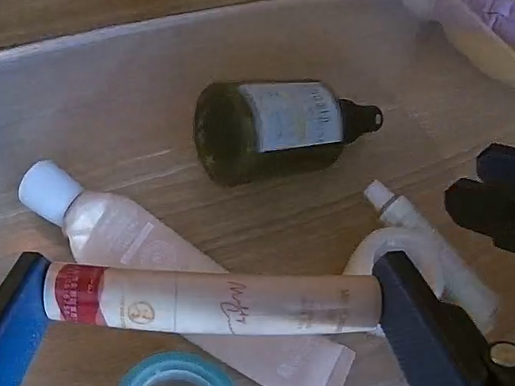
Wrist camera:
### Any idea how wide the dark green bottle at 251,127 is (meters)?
0.04 meters

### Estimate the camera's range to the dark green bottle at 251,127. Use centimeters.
17 centimeters

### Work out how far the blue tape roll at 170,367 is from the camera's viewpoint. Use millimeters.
137 millimeters

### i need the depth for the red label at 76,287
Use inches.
4 inches

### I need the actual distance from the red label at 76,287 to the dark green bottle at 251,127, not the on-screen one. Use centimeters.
9 centimeters

